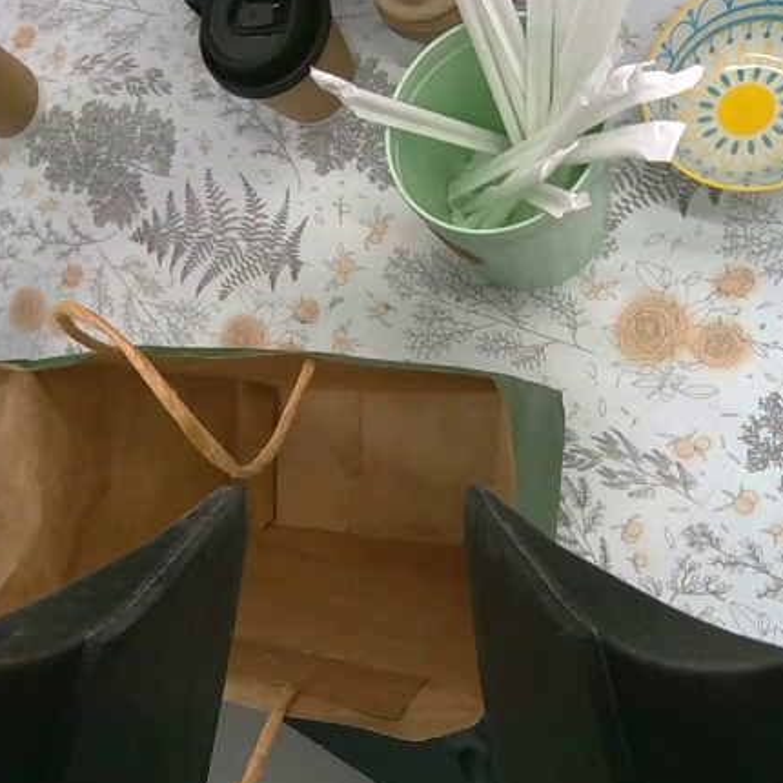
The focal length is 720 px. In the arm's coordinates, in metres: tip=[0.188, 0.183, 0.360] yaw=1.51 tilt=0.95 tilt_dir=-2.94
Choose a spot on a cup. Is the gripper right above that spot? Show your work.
Cup: pixel (538, 252)
Spot straight below the gripper: (540, 456)
Gap right in the picture ≈ 0.011 m
Gap up in the picture ≈ 0.109 m
Picture right, in the arm's axes = (cos(yaw), sin(yaw)) = (cos(1.51), sin(1.51)) = (0.061, 0.998)
Picture up, in the arm's axes = (-sin(yaw), cos(yaw)) = (-0.998, 0.061)
Move = gap right · picture right + gap up · picture up = 0.011 · (0.061, 0.998) + 0.109 · (-0.998, 0.061) = (-0.108, 0.018) m
Goal = tip + move = (0.188, 0.183) + (-0.108, 0.018) = (0.080, 0.201) m
Distance to move = √((-0.108)² + 0.018²) = 0.109 m
Lined up (within 0.02 m)? 0.109 ≥ 0.02, so no
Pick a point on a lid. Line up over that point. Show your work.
Lid: pixel (268, 11)
Spot straight below the gripper: (540, 456)
Gap right in the picture ≈ -0.146 m
Gap up in the picture ≈ 0.268 m
Picture right, in the arm's axes = (cos(yaw), sin(yaw)) = (cos(1.51), sin(1.51)) = (0.061, 0.998)
Picture up, in the arm's axes = (-sin(yaw), cos(yaw)) = (-0.998, 0.061)
Move = gap right · picture right + gap up · picture up = -0.146 · (0.061, 0.998) + 0.268 · (-0.998, 0.061) = (-0.276, -0.129) m
Goal = tip + move = (0.188, 0.183) + (-0.276, -0.129) = (-0.088, 0.054) m
Distance to move = √((-0.276)² + (-0.129)²) = 0.305 m
Already lined up (within 0.02 m)? 0.305 ≥ 0.02, so no
